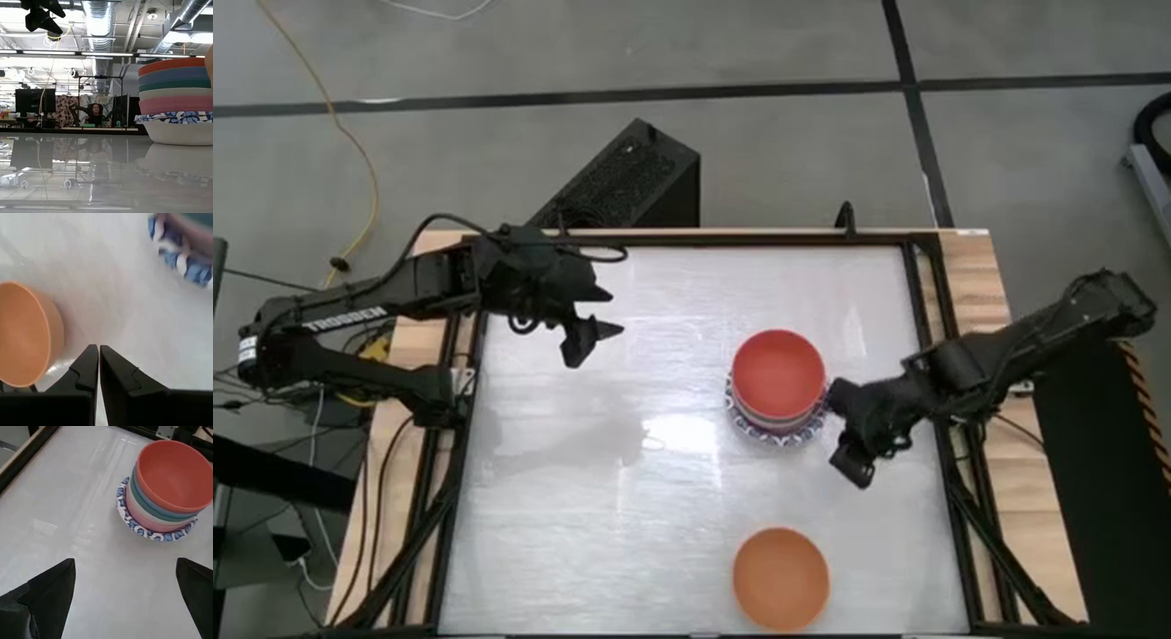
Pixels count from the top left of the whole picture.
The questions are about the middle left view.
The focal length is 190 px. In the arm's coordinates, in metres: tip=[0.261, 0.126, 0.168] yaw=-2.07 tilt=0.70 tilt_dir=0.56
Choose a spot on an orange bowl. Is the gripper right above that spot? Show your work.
Orange bowl: at (18, 334)
Spot straight below the gripper: (165, 332)
Offset right in the picture ≈ -0.230 m
Offset up in the picture ≈ -0.014 m
Picture right, in the arm's axes = (cos(yaw), sin(yaw)) = (cos(-2.07), sin(-2.07)) = (-0.479, -0.878)
Picture up, in the arm's axes = (-sin(yaw), cos(yaw)) = (0.878, -0.479)
Move = offset right · picture right + offset up · picture up = -0.230 · (-0.479, -0.878) + (-0.014) · (0.878, -0.479) = (0.098, 0.209) m
Target = tip + move = (0.261, 0.126) + (0.098, 0.209) = (0.359, 0.335) m
Length of the move = √(0.098² + 0.209²) = 0.231 m
Lined up (within 0.02 m)? 0.231 ≥ 0.02, so no
